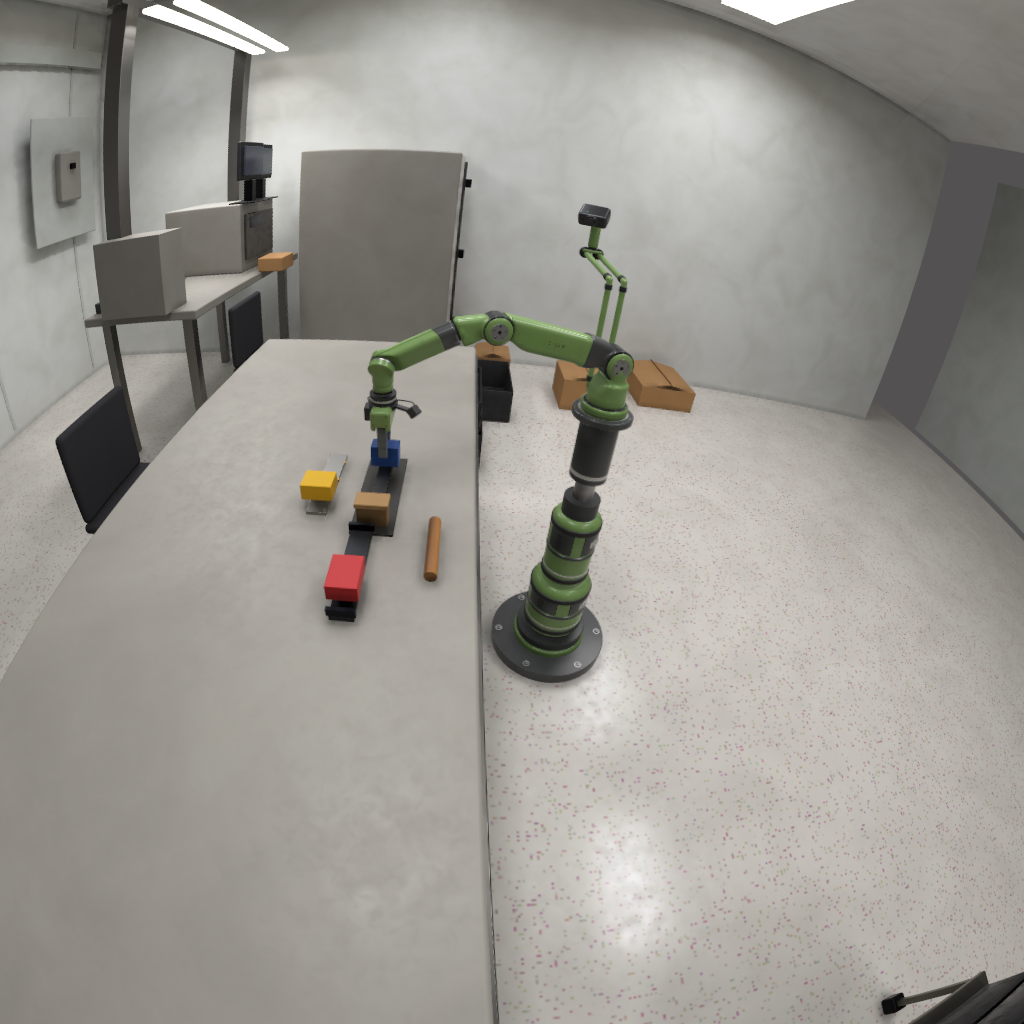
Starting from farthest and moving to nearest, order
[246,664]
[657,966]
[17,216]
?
[17,216]
[657,966]
[246,664]

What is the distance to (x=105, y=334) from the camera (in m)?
2.056

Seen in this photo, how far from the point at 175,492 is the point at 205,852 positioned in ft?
2.996

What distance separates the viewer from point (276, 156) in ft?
9.706

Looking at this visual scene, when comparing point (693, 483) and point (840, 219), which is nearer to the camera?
point (693, 483)

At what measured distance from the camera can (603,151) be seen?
10.321 feet

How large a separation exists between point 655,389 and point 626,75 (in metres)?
2.477

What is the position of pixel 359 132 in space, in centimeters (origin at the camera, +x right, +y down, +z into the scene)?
(-111.2, -276.7, 294.0)

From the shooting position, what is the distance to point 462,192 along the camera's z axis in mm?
2972

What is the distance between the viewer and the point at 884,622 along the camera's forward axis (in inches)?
84.77

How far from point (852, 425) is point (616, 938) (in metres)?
5.077

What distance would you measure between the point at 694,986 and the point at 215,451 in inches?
79.03

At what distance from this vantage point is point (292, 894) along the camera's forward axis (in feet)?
1.656

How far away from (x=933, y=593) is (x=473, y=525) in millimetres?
2959

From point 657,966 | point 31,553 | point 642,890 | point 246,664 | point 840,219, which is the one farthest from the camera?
point 840,219

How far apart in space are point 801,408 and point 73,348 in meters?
6.666

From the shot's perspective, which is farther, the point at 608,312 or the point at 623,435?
the point at 608,312

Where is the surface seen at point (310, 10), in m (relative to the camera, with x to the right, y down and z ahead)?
(-1.459, -3.630, 2.259)

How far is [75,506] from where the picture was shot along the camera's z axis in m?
2.073

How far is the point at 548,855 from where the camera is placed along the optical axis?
123.7 cm

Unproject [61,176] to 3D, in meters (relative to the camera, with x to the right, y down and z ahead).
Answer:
(-3.236, -2.410, 2.114)

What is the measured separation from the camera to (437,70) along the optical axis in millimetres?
2701
